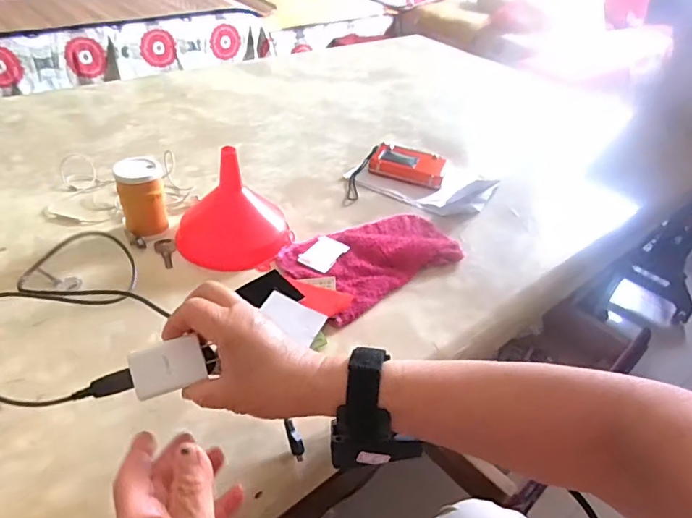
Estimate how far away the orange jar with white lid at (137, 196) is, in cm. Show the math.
Opposite edges: (135, 156), (153, 236)
Actual size ≈ 9.8 cm
Apparent size = √((153 - 135)² + (236 - 156)²) = 82 px
Focal length ≈ 480 px
Depth = focal length × actual size / apparent size = 480 × 9.8 / 82 = 57.4 cm
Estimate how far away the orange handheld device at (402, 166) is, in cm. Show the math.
Opposite edges: (370, 158), (442, 176)
Actual size ≈ 12.0 cm
Apparent size = √((442 - 370)² + (176 - 158)²) = 74 px
Depth = focal length × actual size / apparent size = 480 × 12.0 / 74 = 77.8 cm
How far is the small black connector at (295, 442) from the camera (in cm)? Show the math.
Opposite edges: (289, 419), (300, 461)
Actual size ≈ 3.5 cm
Apparent size = √((300 - 289)² + (461 - 419)²) = 43 px
Depth = focal length × actual size / apparent size = 480 × 3.5 / 43 = 39.1 cm
